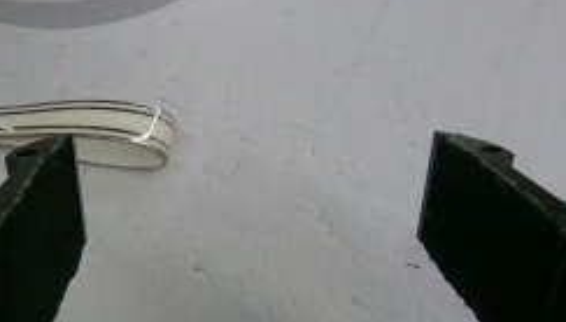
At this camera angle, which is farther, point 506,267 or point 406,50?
point 406,50

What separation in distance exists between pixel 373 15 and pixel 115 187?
139 millimetres

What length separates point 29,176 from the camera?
80mm

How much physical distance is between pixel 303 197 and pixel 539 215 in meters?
0.108

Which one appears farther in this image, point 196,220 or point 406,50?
point 406,50

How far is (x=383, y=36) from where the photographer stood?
23.2cm

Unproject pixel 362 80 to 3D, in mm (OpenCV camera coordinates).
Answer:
(32, -33, 217)

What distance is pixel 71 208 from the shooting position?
0.095m

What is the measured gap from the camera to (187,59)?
21.7 cm

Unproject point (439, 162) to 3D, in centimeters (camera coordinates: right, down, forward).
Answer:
(3.1, 0.0, 10.7)

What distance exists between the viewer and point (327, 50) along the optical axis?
0.225 meters

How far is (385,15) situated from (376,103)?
52 millimetres

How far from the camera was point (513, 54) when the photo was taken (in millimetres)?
232

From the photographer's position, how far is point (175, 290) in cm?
16.2

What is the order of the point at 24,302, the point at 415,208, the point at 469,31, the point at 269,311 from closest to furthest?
the point at 24,302 → the point at 269,311 → the point at 415,208 → the point at 469,31

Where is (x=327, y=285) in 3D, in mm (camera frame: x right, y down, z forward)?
(14, 41, 167)

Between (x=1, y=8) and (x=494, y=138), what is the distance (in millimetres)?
214

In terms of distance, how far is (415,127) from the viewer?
206 mm

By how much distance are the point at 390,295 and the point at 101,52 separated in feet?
0.502

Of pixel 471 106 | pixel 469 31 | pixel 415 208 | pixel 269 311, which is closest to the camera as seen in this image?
pixel 269 311

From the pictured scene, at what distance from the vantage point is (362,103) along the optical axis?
211mm

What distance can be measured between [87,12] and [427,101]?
0.150 meters

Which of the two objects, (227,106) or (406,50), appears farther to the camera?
(406,50)
